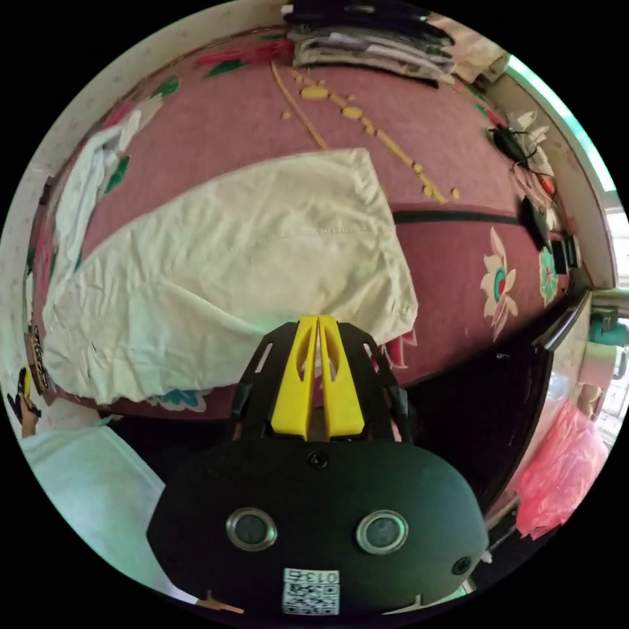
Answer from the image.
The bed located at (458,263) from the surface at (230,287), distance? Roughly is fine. 0.38 m.
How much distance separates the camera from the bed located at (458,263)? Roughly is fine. 0.26 m.
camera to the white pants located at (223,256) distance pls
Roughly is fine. 0.23 m.
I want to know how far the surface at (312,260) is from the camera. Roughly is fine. 0.22 m.
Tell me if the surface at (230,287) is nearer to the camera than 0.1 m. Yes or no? No.
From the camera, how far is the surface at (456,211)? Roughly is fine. 0.25 m.
